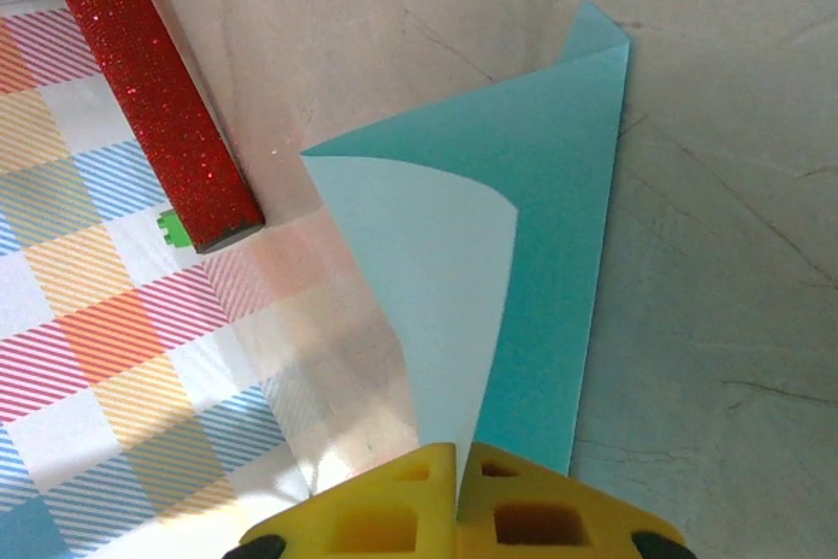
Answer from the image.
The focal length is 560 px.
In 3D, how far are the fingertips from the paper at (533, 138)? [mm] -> roughly 58 millimeters
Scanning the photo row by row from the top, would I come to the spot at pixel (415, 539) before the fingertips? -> no
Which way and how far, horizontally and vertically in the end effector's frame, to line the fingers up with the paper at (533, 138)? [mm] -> right by 13 millimeters / up by 50 millimeters
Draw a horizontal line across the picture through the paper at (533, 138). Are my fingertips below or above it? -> below
